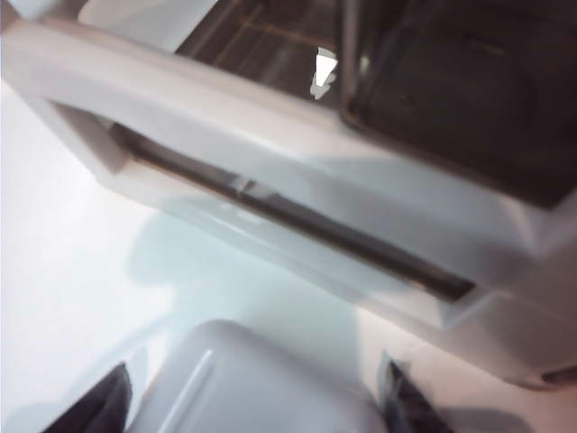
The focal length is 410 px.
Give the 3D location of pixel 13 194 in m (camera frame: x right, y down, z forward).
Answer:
(-0.099, -0.008, 0.144)

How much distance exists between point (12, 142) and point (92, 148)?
6.4 centimetres

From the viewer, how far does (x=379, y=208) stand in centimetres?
6.6

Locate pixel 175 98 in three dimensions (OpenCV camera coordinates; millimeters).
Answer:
(-21, -21, 72)

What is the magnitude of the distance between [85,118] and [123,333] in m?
0.061

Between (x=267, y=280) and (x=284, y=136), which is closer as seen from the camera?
(x=284, y=136)

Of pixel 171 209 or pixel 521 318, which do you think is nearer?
pixel 521 318

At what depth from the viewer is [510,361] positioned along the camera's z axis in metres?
0.093

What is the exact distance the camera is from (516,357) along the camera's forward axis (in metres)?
0.090

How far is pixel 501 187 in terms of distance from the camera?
6.0 cm

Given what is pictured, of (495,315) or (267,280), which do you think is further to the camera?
(267,280)

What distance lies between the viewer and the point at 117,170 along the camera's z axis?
0.125 meters

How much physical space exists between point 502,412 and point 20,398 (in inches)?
5.13

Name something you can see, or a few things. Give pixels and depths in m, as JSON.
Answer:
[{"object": "earphone case", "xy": [261, 383], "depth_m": 0.108}]

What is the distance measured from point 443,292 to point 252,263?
0.056 metres

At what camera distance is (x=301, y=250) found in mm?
114

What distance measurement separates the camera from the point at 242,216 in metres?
0.118

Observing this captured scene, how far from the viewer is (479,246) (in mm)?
61
